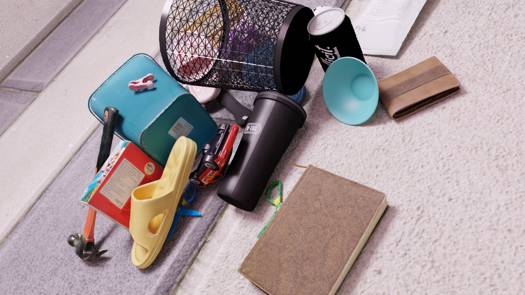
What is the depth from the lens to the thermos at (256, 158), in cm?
69.4
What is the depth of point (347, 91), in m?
0.659
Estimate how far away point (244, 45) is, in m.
0.885
